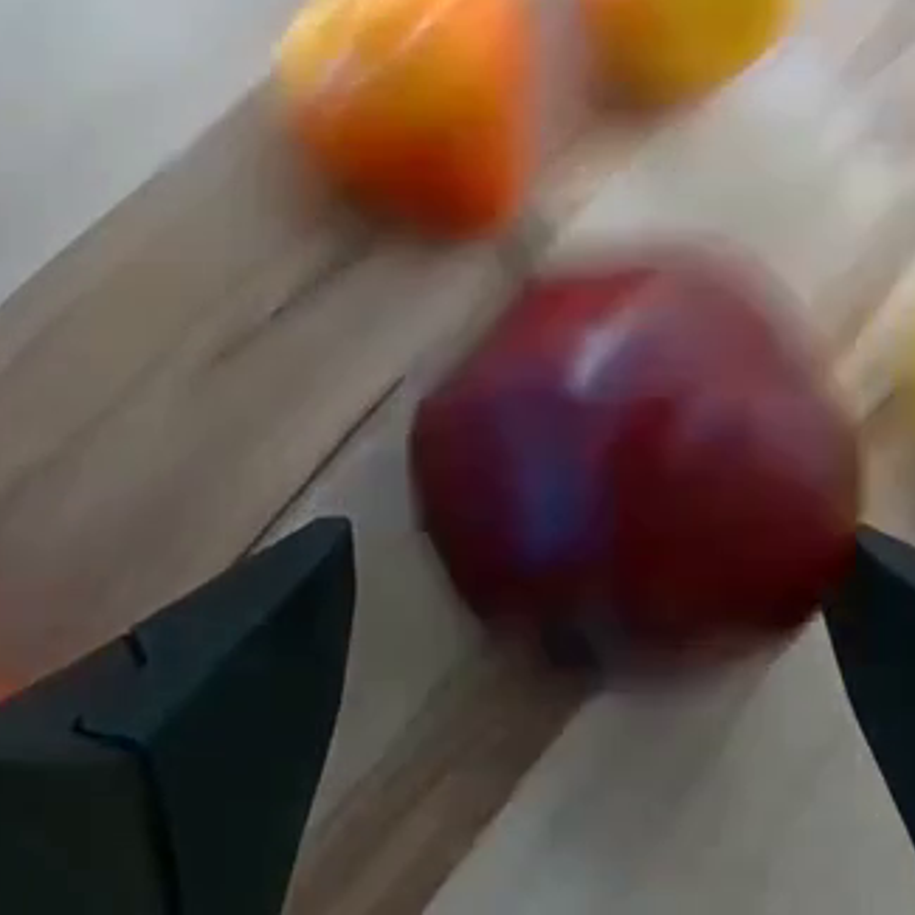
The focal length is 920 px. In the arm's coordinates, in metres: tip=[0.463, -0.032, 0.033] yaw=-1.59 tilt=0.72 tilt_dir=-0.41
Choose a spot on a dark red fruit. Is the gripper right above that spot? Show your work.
Dark red fruit: at (634, 460)
Spot straight below the gripper: (585, 575)
Offset right in the picture ≈ -0.004 m
Offset up in the picture ≈ 0.009 m
Picture right, in the arm's axes = (cos(yaw), sin(yaw)) = (cos(-1.59), sin(-1.59)) = (-0.019, -1.000)
Picture up, in the arm's axes = (-sin(yaw), cos(yaw)) = (1.000, -0.019)
Move = offset right × picture right + offset up × picture up = -0.004 × (-0.019, -1.000) + 0.009 × (1.000, -0.019) = (0.009, 0.004) m
Target = tip + move = (0.463, -0.032) + (0.009, 0.004) = (0.472, -0.028) m
Distance to move = √(0.009² + 0.004²) = 0.010 m
Lined up (within 0.02 m)? 0.010 < 0.02, so yes
